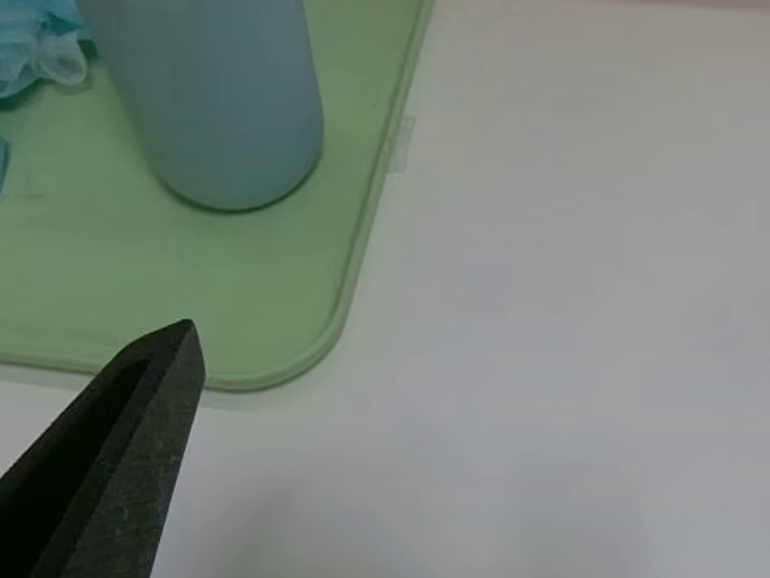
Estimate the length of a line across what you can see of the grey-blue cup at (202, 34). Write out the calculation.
Actual span ~ 6.3 cm
Edge pixels: (100, 53), (304, 17)
Span in pixels = sqrt((304 - 100)**2 + (53 - 17)**2) = 207 px
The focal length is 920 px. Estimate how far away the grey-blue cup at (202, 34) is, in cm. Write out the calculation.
Distance from the camera = focal length * actual span / span in pixels = 920 * 6.3 / 207 = 28.0 cm
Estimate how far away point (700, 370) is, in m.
0.304
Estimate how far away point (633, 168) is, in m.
0.350
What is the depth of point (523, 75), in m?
0.379
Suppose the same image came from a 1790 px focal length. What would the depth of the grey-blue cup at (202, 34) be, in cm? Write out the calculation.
Distance from the camera = focal length * actual span / span in pixels = 1790 * 6.3 / 207 = 54.5 cm
